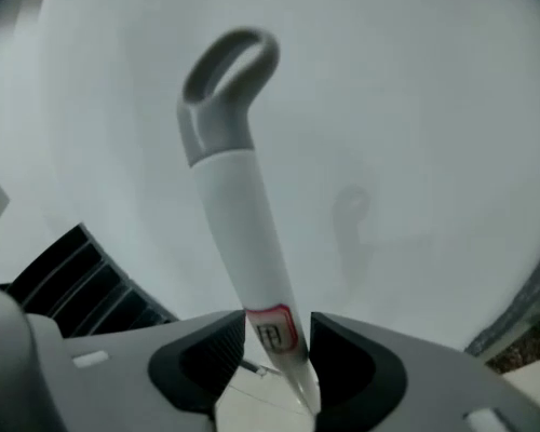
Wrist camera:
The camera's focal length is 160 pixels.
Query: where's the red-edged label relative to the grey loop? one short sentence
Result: The red-edged label is below the grey loop, near the other end of the object.
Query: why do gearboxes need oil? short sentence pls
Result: Oil reduces friction and wear between the gear teeth and helps carry heat away.
Query: Are the camera and point [241, 204] more than 9 centimetres apart?
Result: No
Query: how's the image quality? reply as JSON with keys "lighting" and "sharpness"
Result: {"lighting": "dim", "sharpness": "slightly blurry"}
Query: What distance is the point at [244, 228] from the camera at in cm?
Result: About 6.9 centimetres.
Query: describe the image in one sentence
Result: A gripper with black finger pads has a long white object with a grey looped end between its fingers, in front of a plain pale surface.
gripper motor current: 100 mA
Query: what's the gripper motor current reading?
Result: 100 mA
